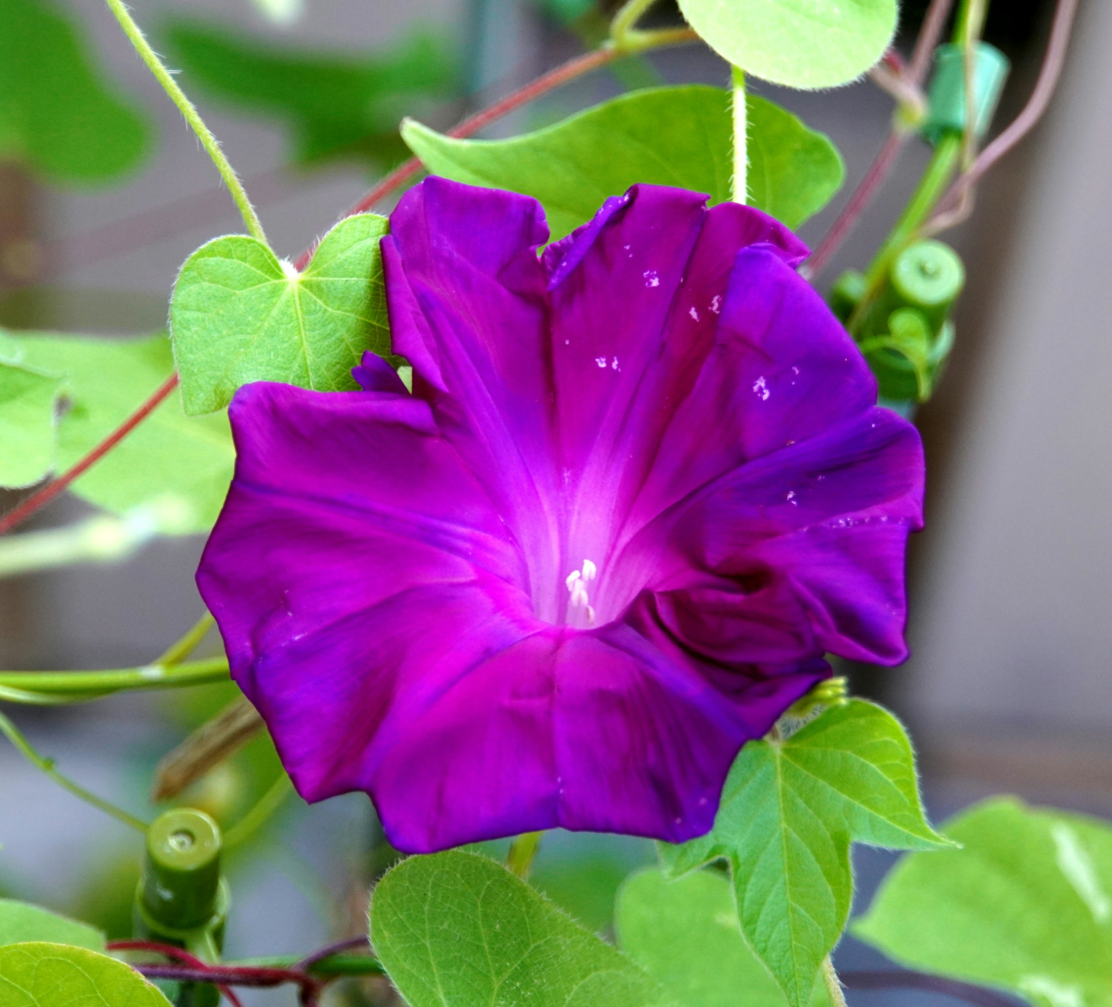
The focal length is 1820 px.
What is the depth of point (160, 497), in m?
0.29
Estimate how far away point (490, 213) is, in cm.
21.5
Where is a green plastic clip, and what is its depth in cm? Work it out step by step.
Position in the image: (907, 320)
Edge pixels: (892, 407), (918, 242)
Apparent size = √((918 - 892)² + (407 - 242)²) = 167 px
Actual size ≈ 2.5 cm
Depth = focal length × actual size / apparent size = 1820 × 2.5 / 167 = 27.2 cm
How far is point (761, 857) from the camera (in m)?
0.22
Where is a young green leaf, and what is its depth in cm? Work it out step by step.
Position in the image: (645, 155)
Edge pixels: (418, 155), (839, 155)
Apparent size = 839 - 418 = 421 px
Actual size ≈ 5.8 cm
Depth = focal length × actual size / apparent size = 1820 × 5.8 / 421 = 25.1 cm
